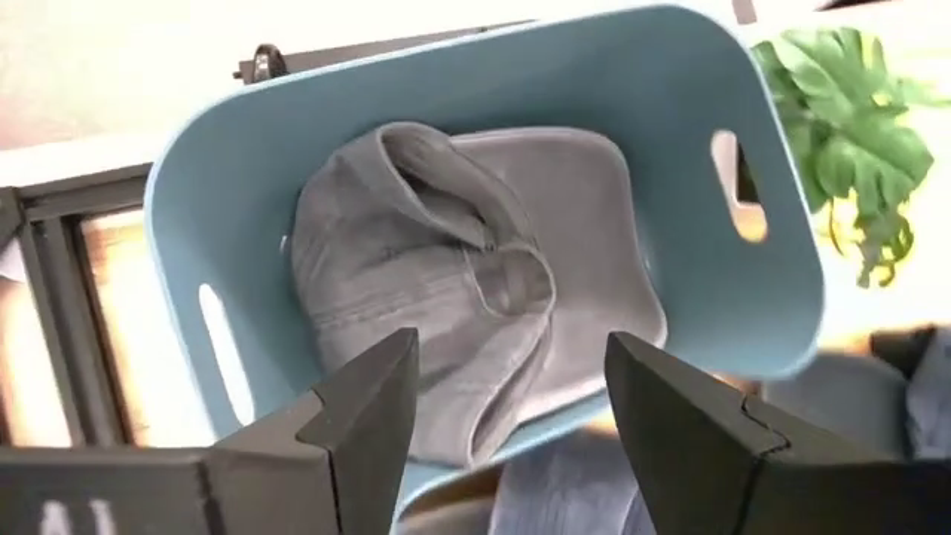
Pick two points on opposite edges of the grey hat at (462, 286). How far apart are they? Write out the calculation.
Physical size ≈ 22.2 cm
Edge pixels: (313, 325), (638, 241)
Size in pixels = √((638 - 313)² + (325 - 241)²) = 336 px
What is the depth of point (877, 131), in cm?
23.3
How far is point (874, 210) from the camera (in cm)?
25.9
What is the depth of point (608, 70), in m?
0.265
